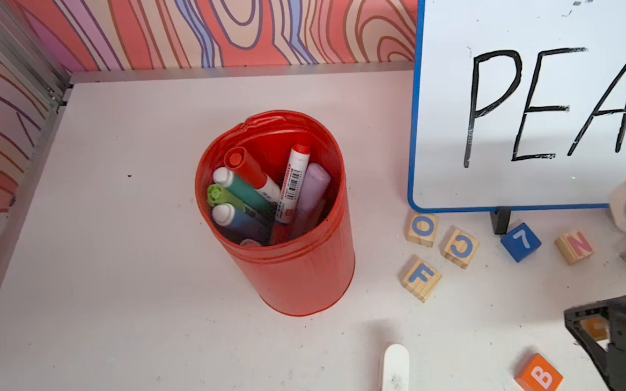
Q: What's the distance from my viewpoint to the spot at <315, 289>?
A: 30.2 centimeters
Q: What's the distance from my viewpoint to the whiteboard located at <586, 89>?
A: 30.0 centimeters
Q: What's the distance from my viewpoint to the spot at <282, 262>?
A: 24.1 centimeters
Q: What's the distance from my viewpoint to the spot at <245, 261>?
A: 24.5 centimeters
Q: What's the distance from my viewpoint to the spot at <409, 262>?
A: 36.9 centimeters
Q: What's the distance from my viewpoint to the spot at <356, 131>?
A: 46.7 centimeters
